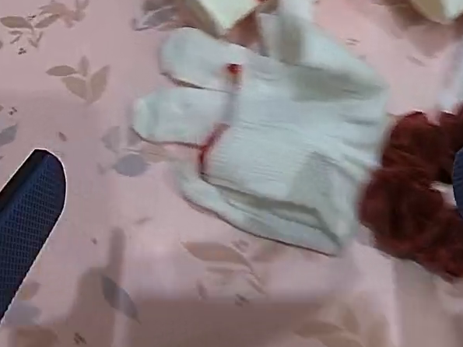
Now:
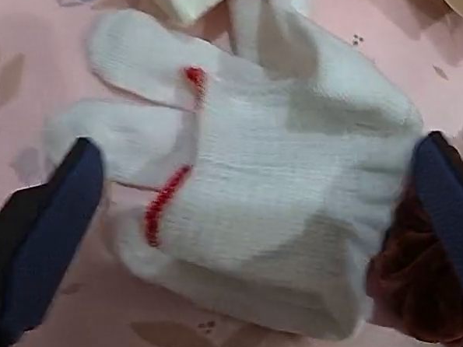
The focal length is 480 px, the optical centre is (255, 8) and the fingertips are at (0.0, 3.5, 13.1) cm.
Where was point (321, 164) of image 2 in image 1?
[320, 122]
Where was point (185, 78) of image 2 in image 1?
[227, 71]
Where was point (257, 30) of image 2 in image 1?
[276, 37]
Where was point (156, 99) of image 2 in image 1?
[207, 86]
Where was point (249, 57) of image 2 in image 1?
[272, 56]
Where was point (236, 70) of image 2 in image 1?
[261, 63]
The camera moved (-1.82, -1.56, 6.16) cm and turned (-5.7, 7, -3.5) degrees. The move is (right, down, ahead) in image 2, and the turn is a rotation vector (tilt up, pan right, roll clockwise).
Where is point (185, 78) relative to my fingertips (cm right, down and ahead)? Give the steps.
Match in image 1: (227, 71)
Lens distortion: small
Without the rotation = (227, 71) rotated by (5.7, -7, 3.5) degrees = (165, 20)
Shift in y = 20 - 78 = -58 px
Pixels from centre = 20 - 8 = 12 px
Depth = (focal length * move down - pixels from centre * move ahead) / shift = (480 * (-1.56) - 12 * 6.16) / (-58) = (-748.8 - 73.92) / (-58) = -822.72 / (-58) = 14.2 cm
Right of the camera = (x - centre x) * depth / focal length = (185 - 255) * 14.2 / 480 = -2.1 cm
Down from the camera = (y - centre y) * depth / focal length = (78 - 8) * 14.2 / 480 = 2.1 cm
From the fingertips = (right, down, depth) - fingertips = (-2.1, 2.1, 14.2) - (0.0, 3.5, 13.1) = (-2.1, -1.4, 1.1) cm
Between the fingers? maybe
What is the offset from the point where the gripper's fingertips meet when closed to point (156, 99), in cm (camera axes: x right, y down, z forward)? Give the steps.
Match in image 1: (207, 86)
Lens distortion: small
Without the rotation = (207, 86) rotated by (5.7, -7, 3.5) degrees = (144, 34)
Shift in y = 34 - 99 = -65 px
Pixels from centre = 34 - 8 = 26 px
Depth = (focal length * move down - pixels from centre * move ahead) / shift = (480 * (-1.56) - 26 * 6.16) / (-65) = (-748.8 - 160.16) / (-65) = -908.96 / (-65) = 14.0 cm
Right of the camera = (x - centre x) * depth / focal length = (156 - 255) * 14.0 / 480 = -2.9 cm
Down from the camera = (y - centre y) * depth / focal length = (99 - 8) * 14.0 / 480 = 2.7 cm
From the fingertips = (right, down, depth) - fingertips = (-2.9, 2.7, 14.0) - (0.0, 3.5, 13.1) = (-2.9, -0.8, 0.9) cm
Between the fingers? maybe
